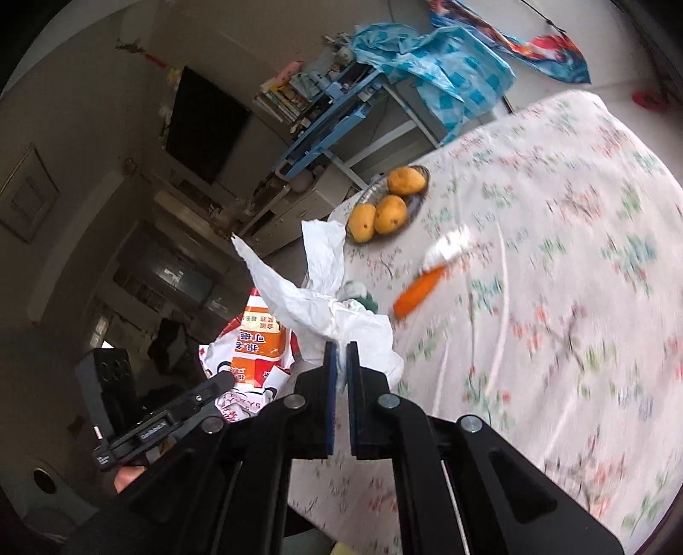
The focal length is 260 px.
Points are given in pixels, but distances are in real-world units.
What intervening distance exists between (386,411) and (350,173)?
1629 mm

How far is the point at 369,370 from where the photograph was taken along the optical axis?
0.097 meters

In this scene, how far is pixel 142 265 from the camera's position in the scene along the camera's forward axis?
336.5 centimetres

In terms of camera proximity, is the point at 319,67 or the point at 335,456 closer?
the point at 335,456

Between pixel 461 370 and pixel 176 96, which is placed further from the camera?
pixel 176 96

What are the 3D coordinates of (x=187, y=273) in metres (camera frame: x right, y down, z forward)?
(-2.568, -0.217, 3.842)

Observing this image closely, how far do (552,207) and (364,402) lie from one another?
0.704ft

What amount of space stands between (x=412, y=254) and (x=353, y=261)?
10.2 centimetres

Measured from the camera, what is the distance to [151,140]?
1.878 metres

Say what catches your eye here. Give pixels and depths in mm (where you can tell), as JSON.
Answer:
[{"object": "wire basket", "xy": [416, 201]}, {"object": "orange peel", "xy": [416, 292], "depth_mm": 229}, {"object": "crumpled white tissue paper", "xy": [315, 299], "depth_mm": 127}, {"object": "small white tissue wad", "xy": [448, 249], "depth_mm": 225}, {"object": "dark green scrap", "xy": [370, 304]}]

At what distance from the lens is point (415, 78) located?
2.463 feet

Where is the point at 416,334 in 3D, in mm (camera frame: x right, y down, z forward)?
(64, 40, 213)

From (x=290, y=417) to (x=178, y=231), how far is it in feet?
14.948

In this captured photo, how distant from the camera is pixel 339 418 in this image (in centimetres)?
20.6

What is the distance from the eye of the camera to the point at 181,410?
162 mm

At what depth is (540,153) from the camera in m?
0.190

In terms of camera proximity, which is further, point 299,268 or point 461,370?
point 299,268

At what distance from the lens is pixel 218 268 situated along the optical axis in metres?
4.046
